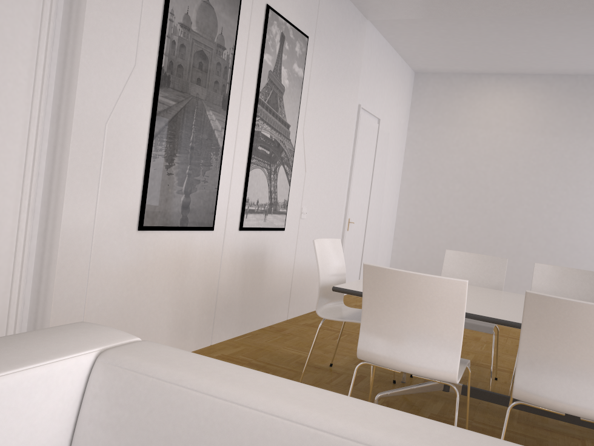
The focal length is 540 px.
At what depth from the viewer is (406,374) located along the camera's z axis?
156 inches

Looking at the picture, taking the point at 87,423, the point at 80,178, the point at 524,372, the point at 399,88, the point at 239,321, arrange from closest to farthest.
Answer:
the point at 87,423 < the point at 524,372 < the point at 80,178 < the point at 239,321 < the point at 399,88

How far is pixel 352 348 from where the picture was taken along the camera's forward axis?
4.53 metres

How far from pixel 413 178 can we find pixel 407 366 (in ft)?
22.0

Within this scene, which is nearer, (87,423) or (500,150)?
(87,423)

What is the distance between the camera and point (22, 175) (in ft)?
8.69

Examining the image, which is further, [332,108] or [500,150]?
[500,150]

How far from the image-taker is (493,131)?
8.33 metres

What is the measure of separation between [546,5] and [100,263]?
4.71m

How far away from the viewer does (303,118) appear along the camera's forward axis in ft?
16.4

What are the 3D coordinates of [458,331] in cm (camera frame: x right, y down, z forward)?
(71, 48, 238)

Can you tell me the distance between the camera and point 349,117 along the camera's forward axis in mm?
6040

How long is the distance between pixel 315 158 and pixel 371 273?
9.87 ft

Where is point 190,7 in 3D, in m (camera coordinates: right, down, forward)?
(-0.67, -1.34, 3.33)

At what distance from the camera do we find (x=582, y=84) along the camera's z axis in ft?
25.6

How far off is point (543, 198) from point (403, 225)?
2.16 m

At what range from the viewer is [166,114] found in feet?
10.7

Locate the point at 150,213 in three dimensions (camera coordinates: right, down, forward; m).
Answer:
(-0.89, -0.06, 3.26)

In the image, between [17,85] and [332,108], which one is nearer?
[17,85]

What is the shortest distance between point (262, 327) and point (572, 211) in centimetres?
541

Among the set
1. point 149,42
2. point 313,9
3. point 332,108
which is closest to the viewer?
point 149,42

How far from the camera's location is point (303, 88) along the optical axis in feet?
16.2

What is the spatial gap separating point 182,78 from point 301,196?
2.09 meters
